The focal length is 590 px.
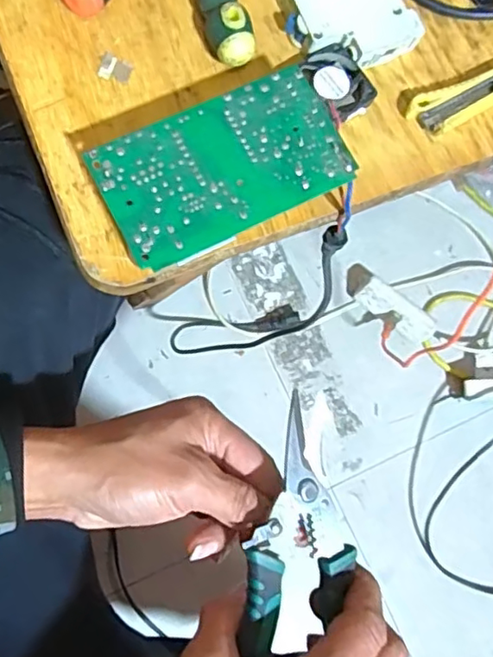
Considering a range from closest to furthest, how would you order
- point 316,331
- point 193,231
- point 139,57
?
point 193,231
point 139,57
point 316,331

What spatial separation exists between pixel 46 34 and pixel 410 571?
797 millimetres

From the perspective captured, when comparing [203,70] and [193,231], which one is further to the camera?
[203,70]

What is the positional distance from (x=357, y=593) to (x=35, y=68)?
1.087ft

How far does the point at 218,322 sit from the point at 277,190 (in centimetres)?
57.9

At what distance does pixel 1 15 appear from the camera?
1.008 ft

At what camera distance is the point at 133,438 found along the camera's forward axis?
316 millimetres

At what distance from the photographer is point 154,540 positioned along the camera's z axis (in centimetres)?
80.0

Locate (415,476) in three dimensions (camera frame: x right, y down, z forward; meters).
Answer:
(0.226, 0.201, 0.878)

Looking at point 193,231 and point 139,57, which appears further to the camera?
point 139,57

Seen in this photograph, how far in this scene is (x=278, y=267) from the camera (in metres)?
0.899

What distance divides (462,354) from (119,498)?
711mm

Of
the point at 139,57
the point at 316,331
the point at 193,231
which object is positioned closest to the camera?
the point at 193,231

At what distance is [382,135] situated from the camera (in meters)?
0.346

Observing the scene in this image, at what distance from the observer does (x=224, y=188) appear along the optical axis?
0.288 metres

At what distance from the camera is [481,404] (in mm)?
904

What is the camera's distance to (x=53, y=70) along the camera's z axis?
31.0cm

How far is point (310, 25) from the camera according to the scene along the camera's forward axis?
0.327 m

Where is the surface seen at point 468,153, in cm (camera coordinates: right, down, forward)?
(12.3, -10.2, 35.1)

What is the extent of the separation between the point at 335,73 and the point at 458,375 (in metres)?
0.655

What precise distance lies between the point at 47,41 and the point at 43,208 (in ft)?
0.315

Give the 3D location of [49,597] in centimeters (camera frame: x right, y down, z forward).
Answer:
(-12.7, 16.9, 36.8)

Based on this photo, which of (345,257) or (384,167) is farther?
(345,257)
